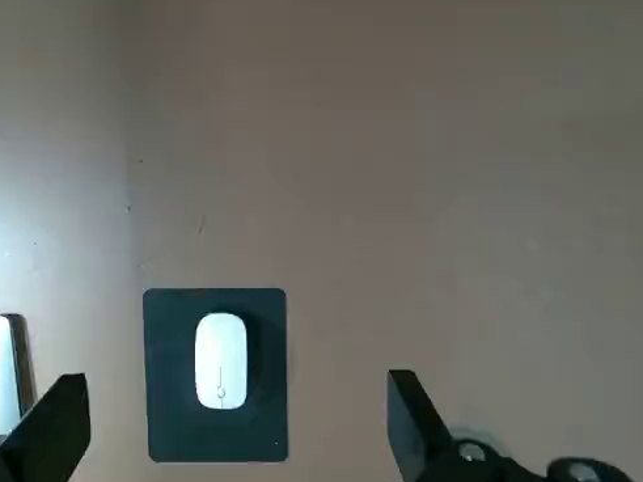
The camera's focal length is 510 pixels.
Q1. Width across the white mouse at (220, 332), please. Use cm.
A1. 5.7cm

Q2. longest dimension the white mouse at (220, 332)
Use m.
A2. 0.109m

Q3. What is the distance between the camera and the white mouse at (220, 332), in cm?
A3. 56.1cm

